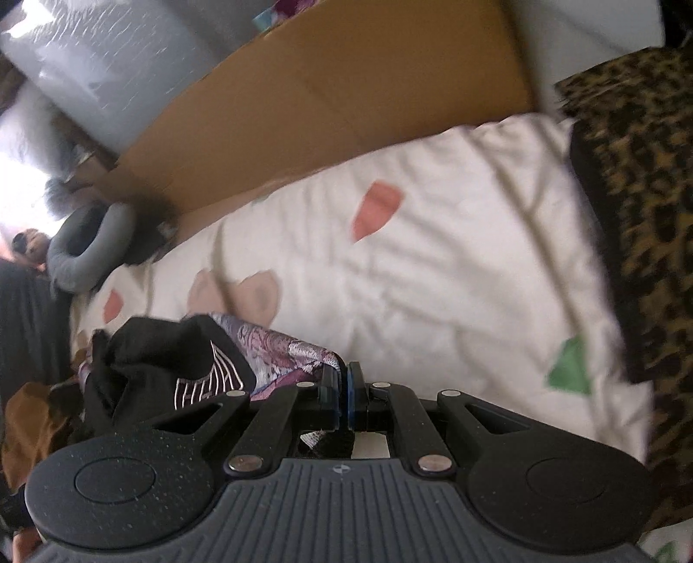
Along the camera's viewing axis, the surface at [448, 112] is 31.5 centimeters out.
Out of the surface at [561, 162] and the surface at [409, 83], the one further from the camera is the surface at [409, 83].
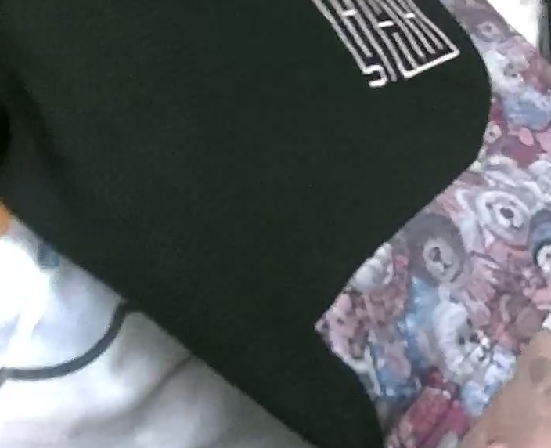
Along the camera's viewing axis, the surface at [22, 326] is 17.5 centimeters out.
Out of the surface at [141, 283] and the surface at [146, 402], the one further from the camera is the surface at [146, 402].
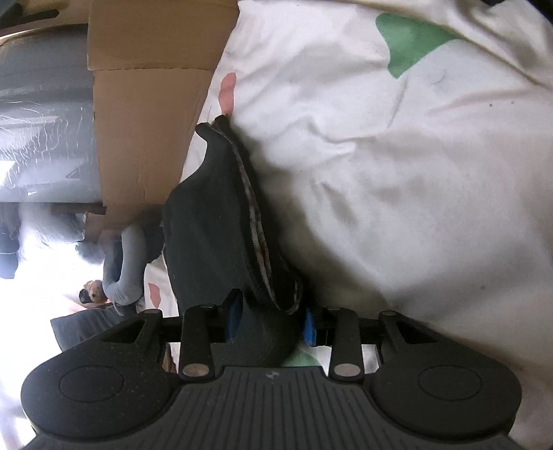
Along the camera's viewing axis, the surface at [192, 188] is 21.8 centimeters out.
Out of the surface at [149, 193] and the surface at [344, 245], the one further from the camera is the surface at [149, 193].
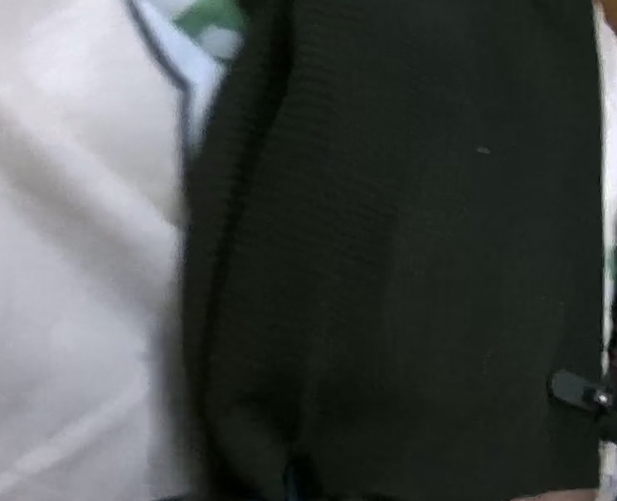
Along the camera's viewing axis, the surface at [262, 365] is 13.9 centimeters out.
